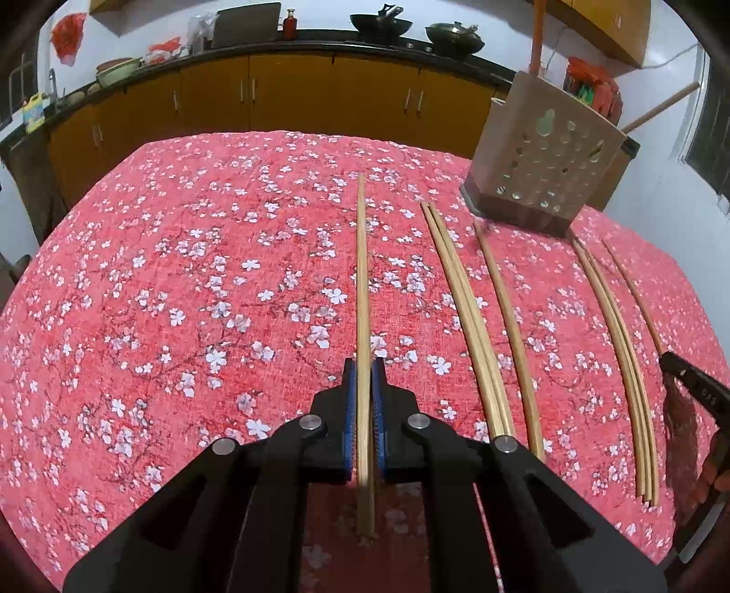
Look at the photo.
which farther point (214, 428) vs point (256, 174): point (256, 174)
camera proximity point (479, 271) vs point (324, 85): point (479, 271)
distance camera to point (224, 73): 86.2 centimetres
point-to-point distance point (149, 220)–point (411, 61): 126.0 centimetres
point (411, 61) camera distance: 89.7 centimetres
point (149, 220) z-depth: 18.1 centimetres
